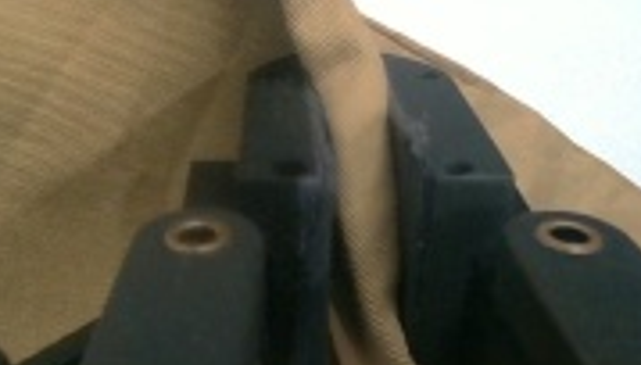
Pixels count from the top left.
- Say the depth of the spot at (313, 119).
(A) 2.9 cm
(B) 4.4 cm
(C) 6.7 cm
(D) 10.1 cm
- D
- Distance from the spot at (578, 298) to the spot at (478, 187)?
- 2.0 cm
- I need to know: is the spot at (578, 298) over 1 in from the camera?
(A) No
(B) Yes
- B
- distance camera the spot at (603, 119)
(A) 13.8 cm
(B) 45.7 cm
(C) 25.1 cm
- C
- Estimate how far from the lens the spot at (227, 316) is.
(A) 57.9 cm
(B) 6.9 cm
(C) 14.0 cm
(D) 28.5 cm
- B
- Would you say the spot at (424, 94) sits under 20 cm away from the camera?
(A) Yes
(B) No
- A
